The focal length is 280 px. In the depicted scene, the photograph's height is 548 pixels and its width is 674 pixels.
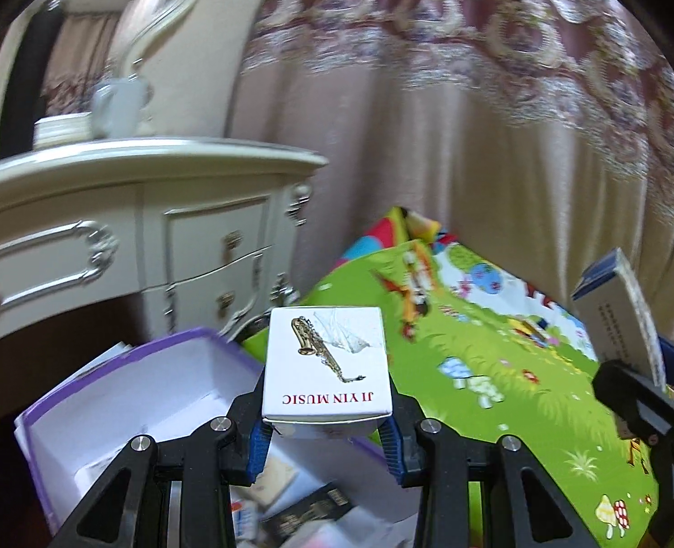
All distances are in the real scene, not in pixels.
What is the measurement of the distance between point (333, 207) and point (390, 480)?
2.168ft

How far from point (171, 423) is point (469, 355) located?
42.1 centimetres

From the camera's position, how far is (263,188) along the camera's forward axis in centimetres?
45.2

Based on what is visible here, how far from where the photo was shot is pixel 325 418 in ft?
0.25

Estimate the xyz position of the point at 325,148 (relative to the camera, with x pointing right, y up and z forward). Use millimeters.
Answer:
(-26, 326, 673)

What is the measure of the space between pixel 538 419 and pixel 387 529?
240 millimetres

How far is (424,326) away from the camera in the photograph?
41.4 centimetres

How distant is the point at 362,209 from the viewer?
2.375 ft

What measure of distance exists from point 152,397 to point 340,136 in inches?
27.19

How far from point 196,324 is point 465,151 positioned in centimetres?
72.6

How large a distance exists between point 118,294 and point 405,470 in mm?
384

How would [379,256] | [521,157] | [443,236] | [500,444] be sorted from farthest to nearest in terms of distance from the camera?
1. [443,236]
2. [521,157]
3. [379,256]
4. [500,444]

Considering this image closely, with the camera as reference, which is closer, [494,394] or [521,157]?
[494,394]

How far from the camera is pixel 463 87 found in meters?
0.56

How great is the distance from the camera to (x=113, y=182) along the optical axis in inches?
8.90

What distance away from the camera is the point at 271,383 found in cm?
8.1

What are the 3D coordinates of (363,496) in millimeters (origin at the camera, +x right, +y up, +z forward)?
(30, -220, 212)

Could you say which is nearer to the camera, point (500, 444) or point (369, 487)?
point (500, 444)

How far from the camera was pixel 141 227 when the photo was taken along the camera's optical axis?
0.28 m

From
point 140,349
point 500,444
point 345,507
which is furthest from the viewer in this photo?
point 140,349

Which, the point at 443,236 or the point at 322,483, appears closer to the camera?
the point at 322,483

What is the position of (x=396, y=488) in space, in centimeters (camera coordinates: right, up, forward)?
(5.5, -18.5, 18.6)

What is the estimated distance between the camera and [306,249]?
0.77 m
